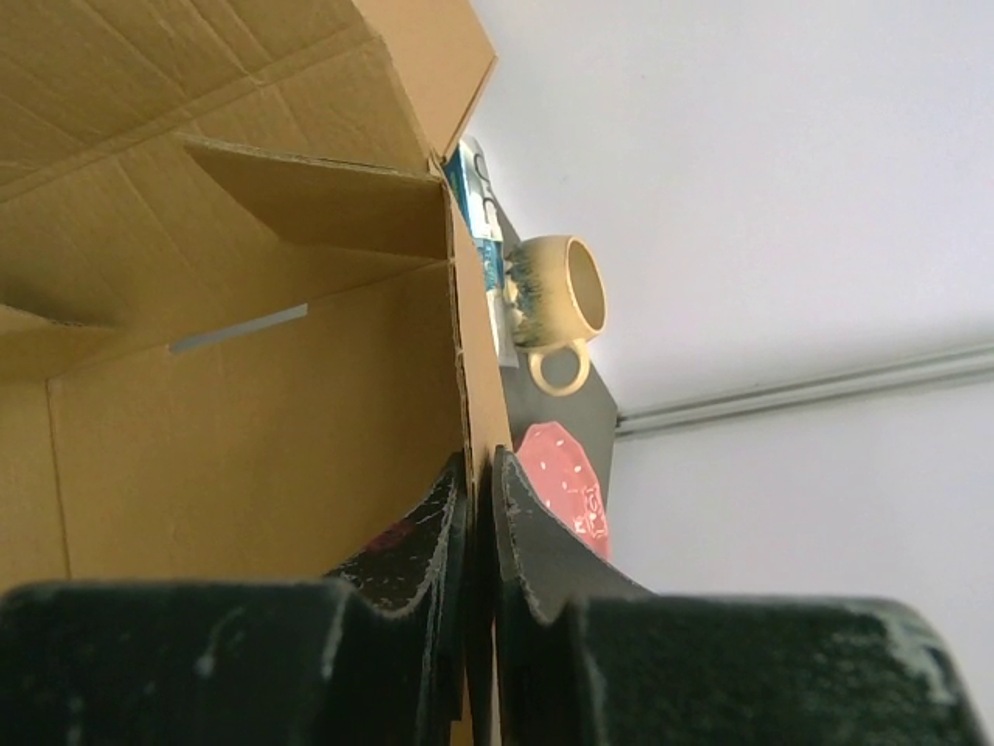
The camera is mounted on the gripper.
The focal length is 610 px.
The gap from the gripper tips to the pink plate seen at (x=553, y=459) is around 42.5cm.
Along the camera's viewing axis, the paper box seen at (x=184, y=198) is 17.2cm out.
With respect to the fingers, the paper box is located on the left.
